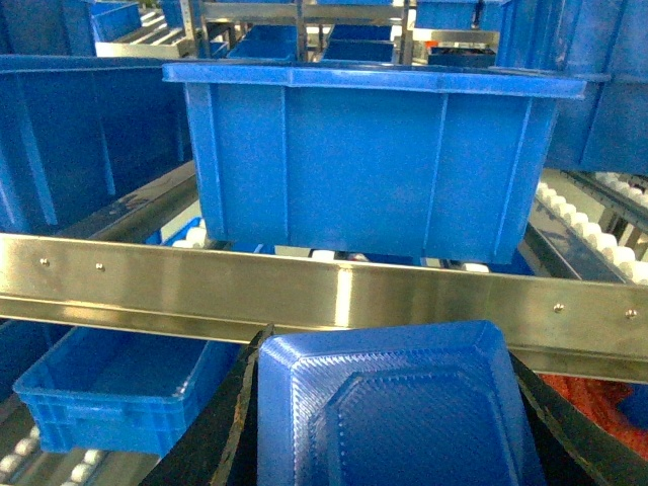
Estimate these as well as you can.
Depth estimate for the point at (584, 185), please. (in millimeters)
743 mm
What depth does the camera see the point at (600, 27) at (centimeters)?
65.5 cm
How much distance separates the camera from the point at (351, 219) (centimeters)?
38.5 cm
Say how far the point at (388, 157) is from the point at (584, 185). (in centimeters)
56.8 cm
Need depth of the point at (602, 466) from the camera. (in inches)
2.4 in
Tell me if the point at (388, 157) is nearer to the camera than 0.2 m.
No
